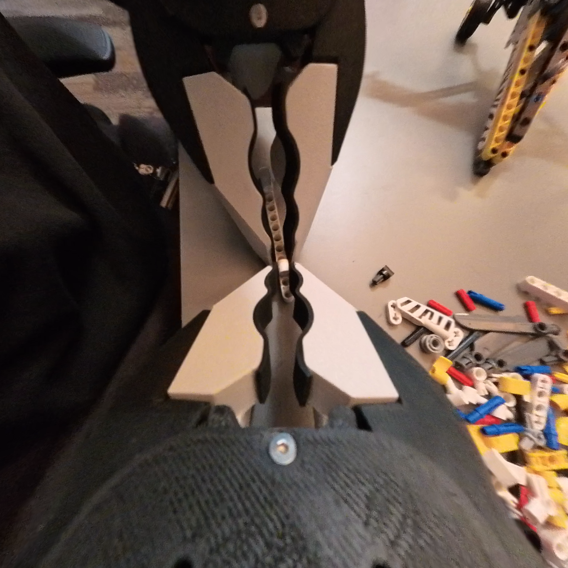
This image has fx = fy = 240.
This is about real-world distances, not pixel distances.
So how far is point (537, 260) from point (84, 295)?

33.0 cm

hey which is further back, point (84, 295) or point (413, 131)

Point (413, 131)

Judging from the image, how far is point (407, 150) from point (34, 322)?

29.4 cm

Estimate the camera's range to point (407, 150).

20.1 cm

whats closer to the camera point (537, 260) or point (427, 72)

Point (537, 260)

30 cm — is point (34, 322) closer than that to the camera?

Yes

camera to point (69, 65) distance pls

27.1 cm

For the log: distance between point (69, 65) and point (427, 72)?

38.7 cm

